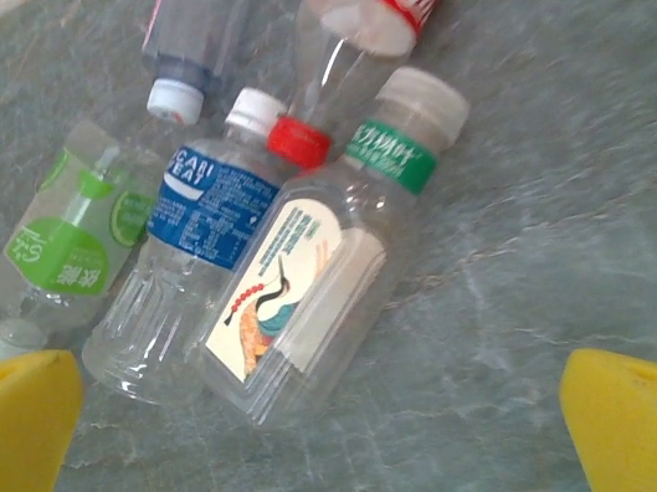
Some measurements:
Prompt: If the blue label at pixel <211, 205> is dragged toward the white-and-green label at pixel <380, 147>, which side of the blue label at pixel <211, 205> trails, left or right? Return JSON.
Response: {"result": "left"}

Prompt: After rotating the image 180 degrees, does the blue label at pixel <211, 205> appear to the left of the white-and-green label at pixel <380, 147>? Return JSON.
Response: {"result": "no"}

